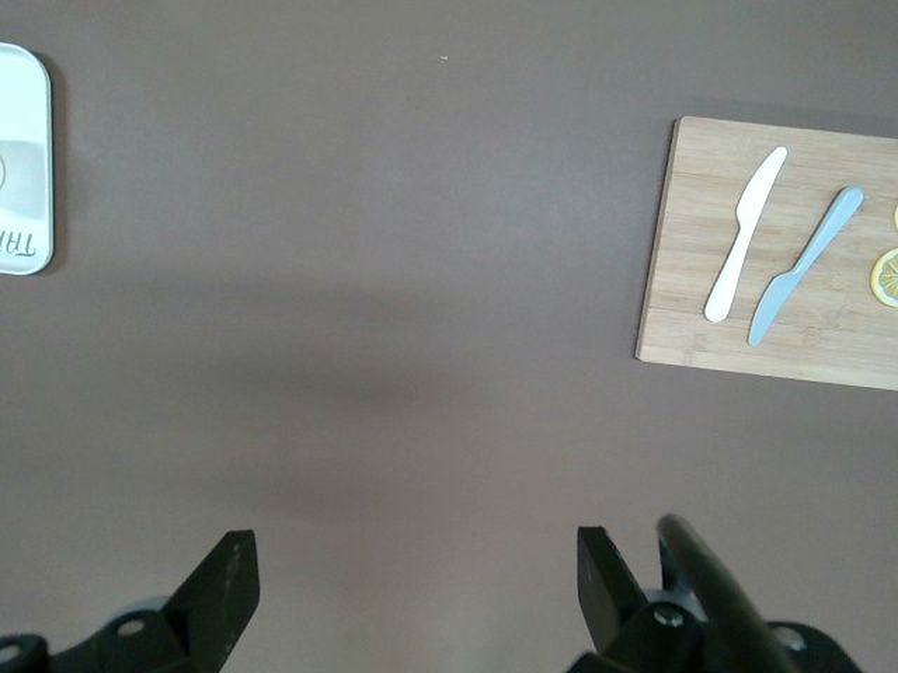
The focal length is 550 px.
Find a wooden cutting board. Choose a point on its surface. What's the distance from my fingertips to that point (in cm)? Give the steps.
Where the fingertips would meet: pixel (416, 536), depth ≈ 16.4 cm
Wooden cutting board: pixel (834, 335), depth ≈ 54.2 cm
Forward = object depth − fingertip depth = 54.2 − 16.4 = 37.8 cm
Right of the fingertips ≈ 39.5 cm
Down from the fingertips ≈ -6.3 cm
Distance = √(forward² + right² + down²) = √(37.8² + 39.5² + (-6.3)²) = 55.0 cm
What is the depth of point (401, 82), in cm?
52.1
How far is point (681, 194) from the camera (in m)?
0.52
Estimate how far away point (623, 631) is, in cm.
10.1
